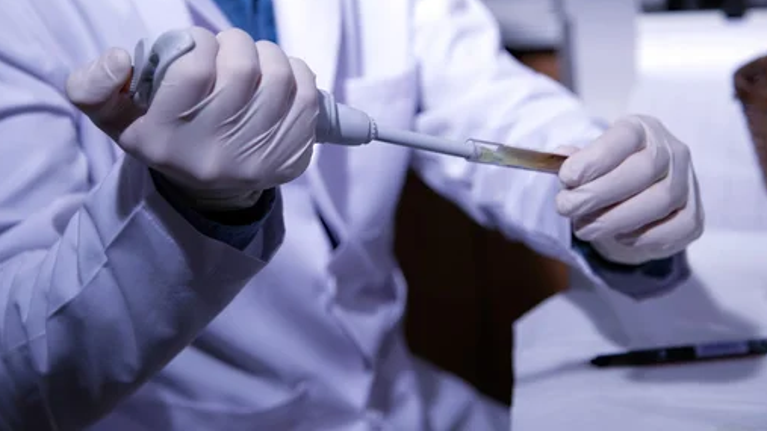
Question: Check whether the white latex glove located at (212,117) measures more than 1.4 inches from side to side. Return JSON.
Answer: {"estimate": true}

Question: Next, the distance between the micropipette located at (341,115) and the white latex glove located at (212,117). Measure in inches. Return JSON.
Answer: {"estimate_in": 2.9}

